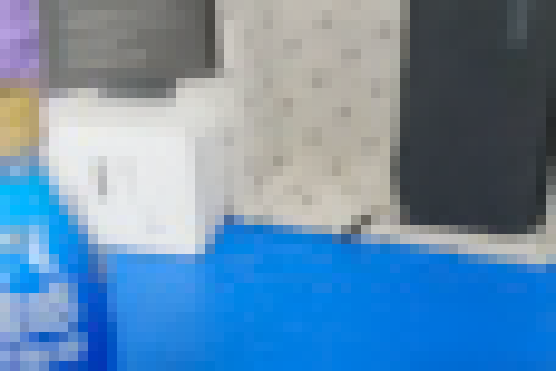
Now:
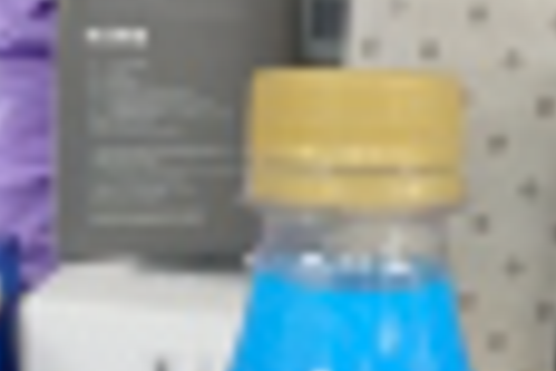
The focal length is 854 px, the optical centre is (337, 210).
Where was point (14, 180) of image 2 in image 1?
[18, 37]
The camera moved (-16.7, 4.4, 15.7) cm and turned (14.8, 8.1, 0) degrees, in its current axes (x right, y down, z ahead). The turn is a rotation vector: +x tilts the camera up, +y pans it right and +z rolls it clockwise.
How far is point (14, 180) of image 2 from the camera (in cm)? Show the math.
Same point in image 1: (18, 37)
Lens distortion: too large to triangulate
Estimated depth: about 48.1 cm
